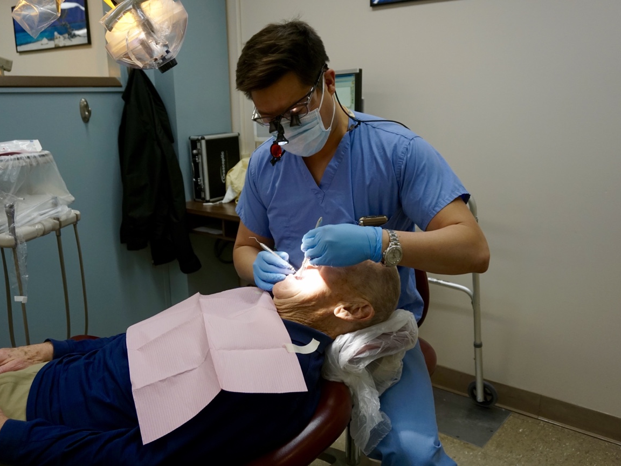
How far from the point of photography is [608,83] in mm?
1735

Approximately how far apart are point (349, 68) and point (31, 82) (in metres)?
1.35

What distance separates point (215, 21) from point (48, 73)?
1.37m

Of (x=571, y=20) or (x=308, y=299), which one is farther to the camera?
(x=571, y=20)

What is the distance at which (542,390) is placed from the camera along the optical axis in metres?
2.12

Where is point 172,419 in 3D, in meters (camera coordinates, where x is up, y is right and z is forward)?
(-0.37, -0.27, 0.97)

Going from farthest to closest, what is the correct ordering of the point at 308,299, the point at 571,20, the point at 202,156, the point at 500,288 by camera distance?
1. the point at 202,156
2. the point at 500,288
3. the point at 571,20
4. the point at 308,299

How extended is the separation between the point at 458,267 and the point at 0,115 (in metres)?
1.80

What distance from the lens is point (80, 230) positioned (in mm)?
2261

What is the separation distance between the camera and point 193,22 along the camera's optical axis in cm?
245

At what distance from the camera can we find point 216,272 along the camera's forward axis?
2915 mm

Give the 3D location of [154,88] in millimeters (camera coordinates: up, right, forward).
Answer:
(703, -758, 2387)

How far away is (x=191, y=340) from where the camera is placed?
1.14 meters

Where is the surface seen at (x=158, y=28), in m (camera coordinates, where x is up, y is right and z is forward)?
(0.55, -0.41, 1.33)

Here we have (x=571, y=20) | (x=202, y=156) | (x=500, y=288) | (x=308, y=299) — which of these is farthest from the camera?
(x=202, y=156)

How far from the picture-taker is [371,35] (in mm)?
2202

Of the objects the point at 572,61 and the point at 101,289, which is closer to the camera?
the point at 572,61

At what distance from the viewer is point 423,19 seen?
80.5 inches

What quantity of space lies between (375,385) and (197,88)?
73.1 inches

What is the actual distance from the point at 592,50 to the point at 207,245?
6.72ft

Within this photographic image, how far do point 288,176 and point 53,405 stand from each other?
2.71 feet

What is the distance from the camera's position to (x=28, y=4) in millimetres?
1364

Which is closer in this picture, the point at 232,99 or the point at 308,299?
the point at 308,299
